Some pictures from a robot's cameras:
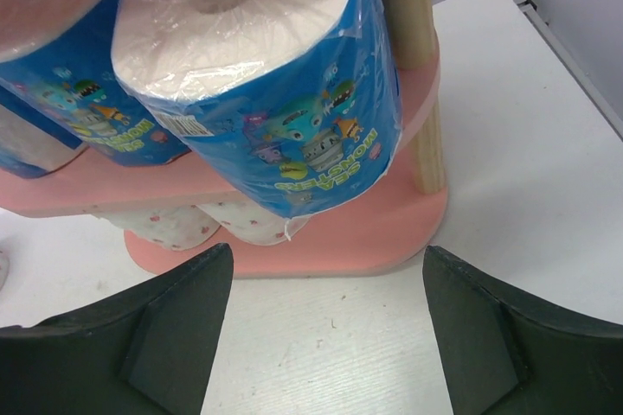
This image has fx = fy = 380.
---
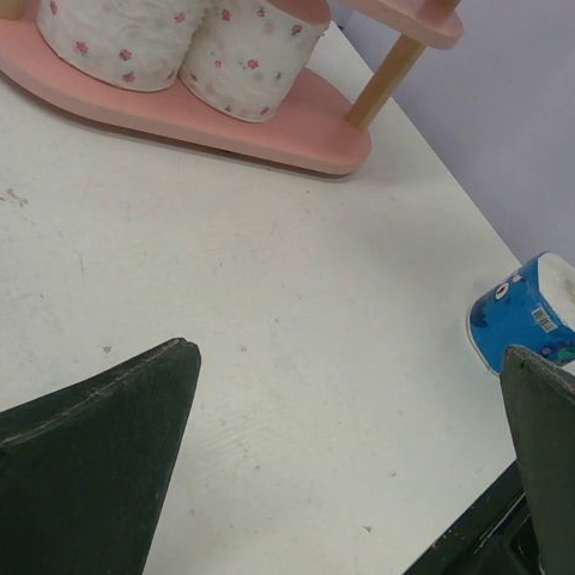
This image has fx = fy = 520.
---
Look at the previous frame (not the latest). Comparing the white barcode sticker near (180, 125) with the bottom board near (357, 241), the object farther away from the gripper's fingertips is the bottom board.
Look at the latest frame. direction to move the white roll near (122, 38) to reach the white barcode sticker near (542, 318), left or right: right
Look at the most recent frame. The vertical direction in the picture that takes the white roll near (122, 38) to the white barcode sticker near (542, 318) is down.
